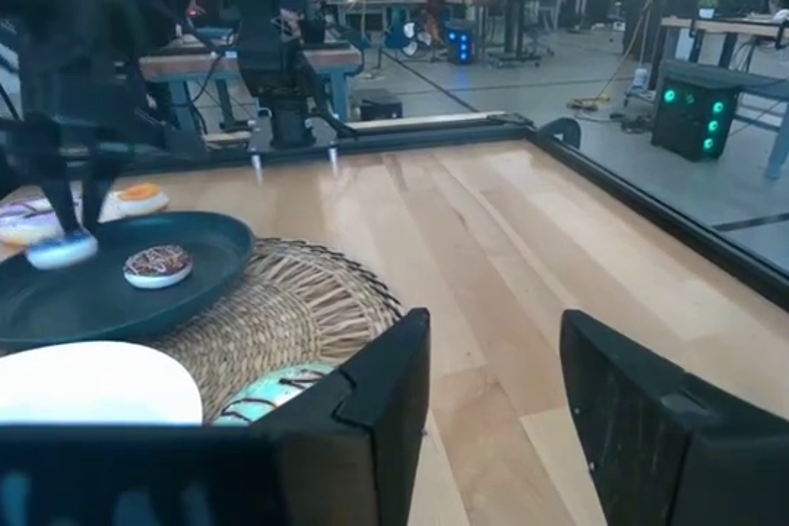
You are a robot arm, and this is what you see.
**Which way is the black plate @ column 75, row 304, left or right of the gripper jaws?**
Left

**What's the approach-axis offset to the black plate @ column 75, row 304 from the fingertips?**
224 mm

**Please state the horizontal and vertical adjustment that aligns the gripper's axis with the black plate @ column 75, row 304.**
Left: 292 mm; down: 97 mm

